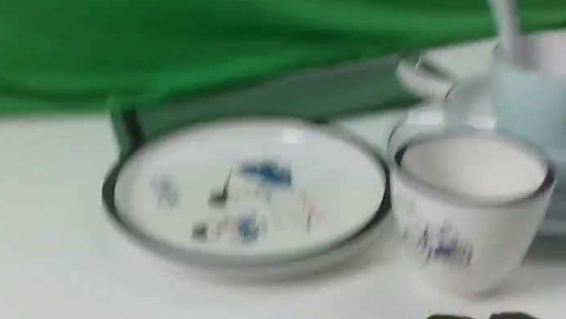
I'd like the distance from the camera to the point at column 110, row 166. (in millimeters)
512 millimeters
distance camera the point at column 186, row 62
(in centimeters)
65.1 centimeters
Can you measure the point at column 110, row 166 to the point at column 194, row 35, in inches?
7.0 inches
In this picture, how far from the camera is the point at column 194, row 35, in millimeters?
644 millimeters
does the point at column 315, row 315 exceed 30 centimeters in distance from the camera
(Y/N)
Y
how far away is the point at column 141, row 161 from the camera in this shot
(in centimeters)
49.3 centimeters
